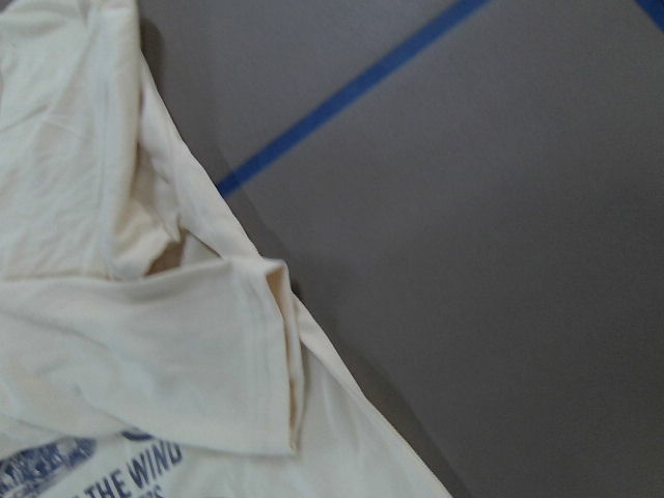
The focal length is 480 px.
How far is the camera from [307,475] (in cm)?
23.4

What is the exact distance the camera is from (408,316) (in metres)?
0.227

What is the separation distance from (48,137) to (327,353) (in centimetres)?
22.1

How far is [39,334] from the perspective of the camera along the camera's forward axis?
0.287 meters

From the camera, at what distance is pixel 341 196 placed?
0.241m

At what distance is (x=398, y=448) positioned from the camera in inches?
8.61

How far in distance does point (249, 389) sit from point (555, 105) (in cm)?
19.6

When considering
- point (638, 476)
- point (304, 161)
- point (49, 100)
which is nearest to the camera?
point (638, 476)

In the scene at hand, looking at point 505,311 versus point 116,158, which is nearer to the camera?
point 505,311

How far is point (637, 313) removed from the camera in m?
0.198

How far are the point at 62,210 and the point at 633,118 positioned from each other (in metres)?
0.309

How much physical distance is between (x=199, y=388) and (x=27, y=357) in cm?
12.3

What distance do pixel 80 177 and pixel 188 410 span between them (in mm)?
153

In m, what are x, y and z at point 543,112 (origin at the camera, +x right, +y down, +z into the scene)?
(0.094, -0.060, 0.215)

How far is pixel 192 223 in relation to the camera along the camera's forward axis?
25.5 cm

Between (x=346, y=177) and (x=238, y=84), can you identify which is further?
(x=238, y=84)

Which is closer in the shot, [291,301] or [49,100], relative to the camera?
[291,301]

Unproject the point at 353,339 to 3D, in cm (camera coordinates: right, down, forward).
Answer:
(1.0, 4.5, 23.5)

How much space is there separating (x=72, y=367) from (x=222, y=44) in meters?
0.204

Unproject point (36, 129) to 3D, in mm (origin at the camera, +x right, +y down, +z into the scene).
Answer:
(-189, -76, 306)

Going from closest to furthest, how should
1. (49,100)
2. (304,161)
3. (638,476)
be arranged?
(638,476) < (304,161) < (49,100)

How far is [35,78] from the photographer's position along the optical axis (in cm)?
31.0

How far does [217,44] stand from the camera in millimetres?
270
